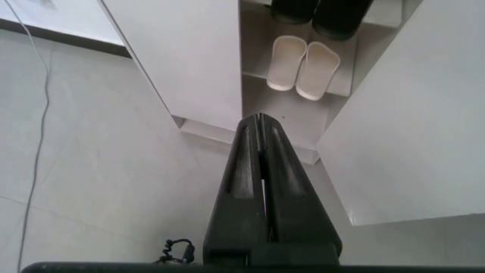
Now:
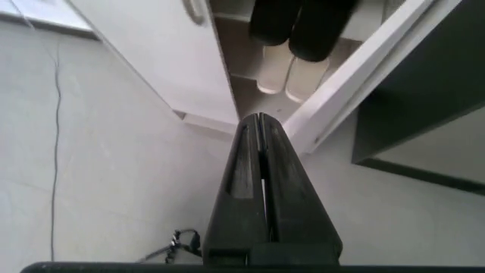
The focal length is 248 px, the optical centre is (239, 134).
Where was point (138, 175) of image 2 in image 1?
[127, 186]
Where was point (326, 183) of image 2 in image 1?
[328, 196]
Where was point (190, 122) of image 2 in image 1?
[188, 131]
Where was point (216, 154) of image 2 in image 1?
[213, 165]
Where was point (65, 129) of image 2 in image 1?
[50, 136]
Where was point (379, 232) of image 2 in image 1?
[385, 248]
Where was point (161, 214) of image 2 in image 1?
[150, 229]
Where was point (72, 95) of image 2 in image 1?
[62, 102]
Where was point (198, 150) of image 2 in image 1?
[194, 160]
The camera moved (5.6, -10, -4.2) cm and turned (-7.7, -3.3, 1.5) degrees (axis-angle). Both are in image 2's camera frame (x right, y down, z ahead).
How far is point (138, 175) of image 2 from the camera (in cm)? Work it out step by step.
Match in image 1: (127, 186)
Lens distortion: small
Corrected for the turn = (127, 186) rotated by (7.7, 3.3, -1.5) degrees = (147, 154)
Shift in y = 154 - 175 = -21 px
Pixels from centre = 154 - 134 = 20 px
Depth = (focal length · move down - pixels from centre · move ahead) / shift = (248 · (-10) - 20 · (-4.2)) / (-21) = (-2480 - (-84)) / (-21) = -2396 / (-21) = 114.1 cm
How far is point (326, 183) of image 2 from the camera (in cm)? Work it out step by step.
Match in image 1: (328, 196)
Lens distortion: small
Corrected for the turn = (328, 196) rotated by (7.7, 3.3, -1.5) degrees = (343, 160)
Shift in y = 160 - 183 = -23 px
Pixels from centre = 160 - 134 = 26 px
Depth = (focal length · move down - pixels from centre · move ahead) / shift = (248 · (-10) - 26 · (-4.2)) / (-23) = (-2480 - (-109.2)) / (-23) = -2370.8 / (-23) = 103.1 cm
